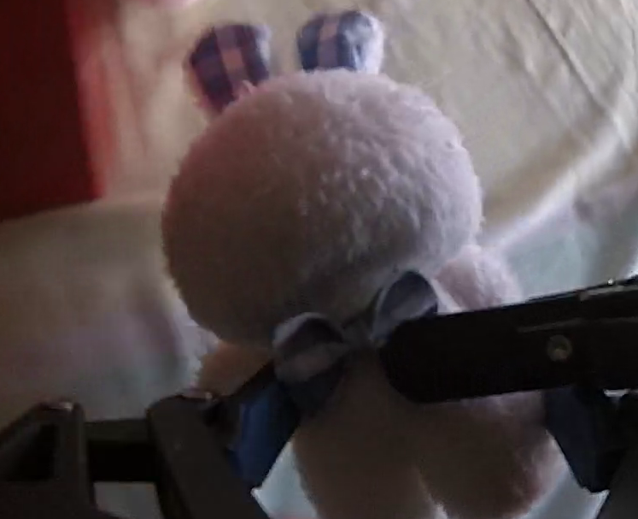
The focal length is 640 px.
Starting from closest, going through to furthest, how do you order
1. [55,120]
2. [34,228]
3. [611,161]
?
[55,120] < [34,228] < [611,161]

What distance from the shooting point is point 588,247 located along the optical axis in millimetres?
244

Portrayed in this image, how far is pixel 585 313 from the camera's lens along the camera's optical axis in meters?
0.10

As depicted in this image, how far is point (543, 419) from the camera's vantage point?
0.12 metres

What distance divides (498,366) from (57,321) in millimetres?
141

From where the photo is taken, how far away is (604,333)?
93 millimetres

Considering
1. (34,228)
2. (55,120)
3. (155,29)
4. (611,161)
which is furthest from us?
(611,161)

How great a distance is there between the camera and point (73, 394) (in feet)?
0.60

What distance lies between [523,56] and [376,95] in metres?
0.18

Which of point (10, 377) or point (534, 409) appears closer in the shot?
point (534, 409)

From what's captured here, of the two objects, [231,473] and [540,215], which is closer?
[231,473]

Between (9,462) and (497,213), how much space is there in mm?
201

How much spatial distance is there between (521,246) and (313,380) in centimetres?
13.9

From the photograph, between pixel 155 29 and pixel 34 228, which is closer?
pixel 34 228

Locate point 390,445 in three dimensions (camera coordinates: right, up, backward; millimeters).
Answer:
(14, -39, -128)

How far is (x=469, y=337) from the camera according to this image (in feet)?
0.37

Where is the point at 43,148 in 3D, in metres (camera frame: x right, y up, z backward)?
(-0.081, 0.030, -0.170)

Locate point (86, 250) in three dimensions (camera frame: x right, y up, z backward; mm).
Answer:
(-77, 2, -200)

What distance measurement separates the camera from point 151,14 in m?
0.24

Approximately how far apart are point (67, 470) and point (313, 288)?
0.213 feet

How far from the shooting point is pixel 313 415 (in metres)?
0.13

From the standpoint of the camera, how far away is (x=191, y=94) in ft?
0.76

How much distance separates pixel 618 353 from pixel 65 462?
84mm
